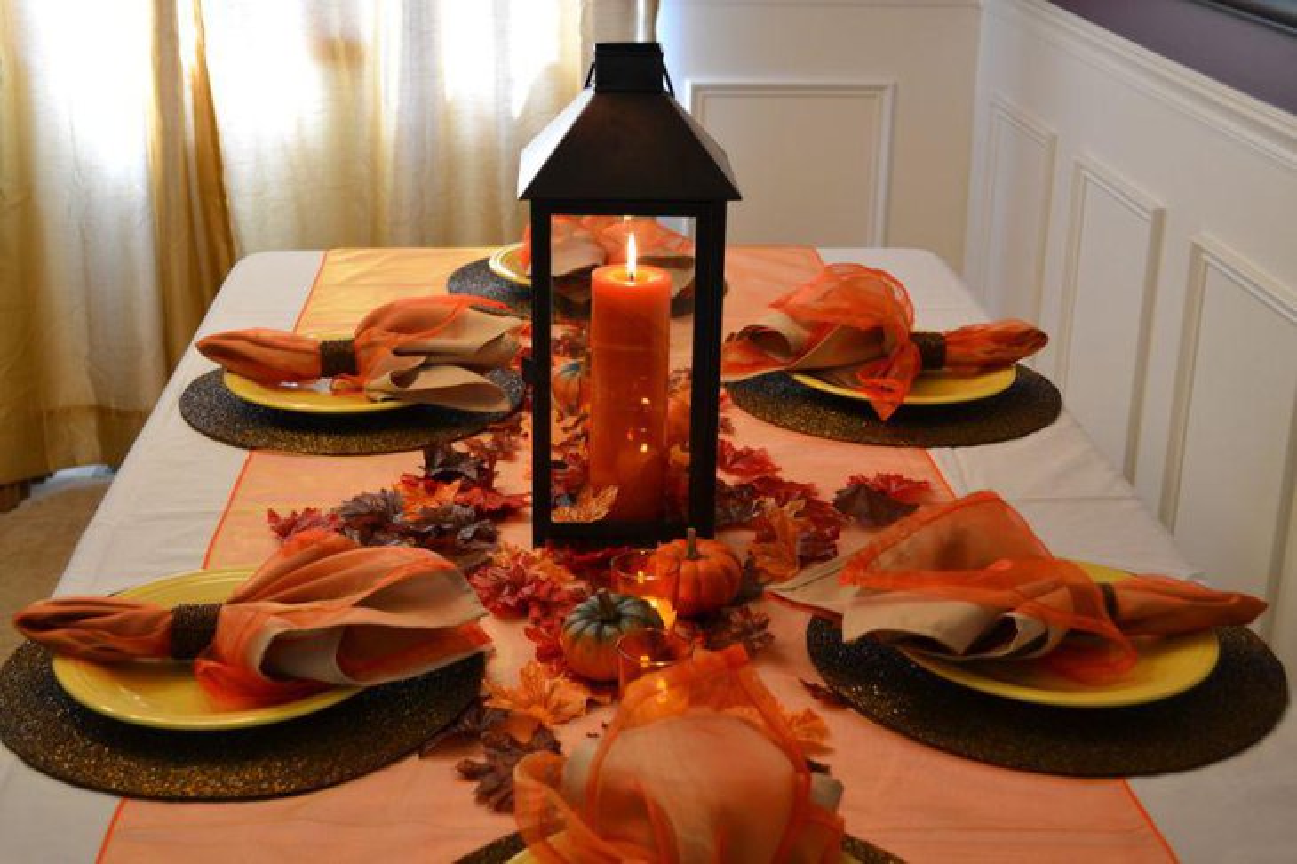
[request] How far is the tan napkin located at (x=1001, y=592) located from the orange pillar candle located at (x=629, y=386)? In meters, please.
[reply] 0.42 meters
[request] Along the viewing direction, how far away is pixel (x=420, y=598)? In meters, please.
[reply] 2.15 meters
[request] Checking: how far is the yellow dinner plate located at (x=1059, y=690) from the round woven placemat located at (x=1063, y=729)? In meters, please.
[reply] 0.03 meters
[request] please estimate depth for the black metal lantern located at (x=604, y=374)
In meters, please.
[reply] 2.34 meters
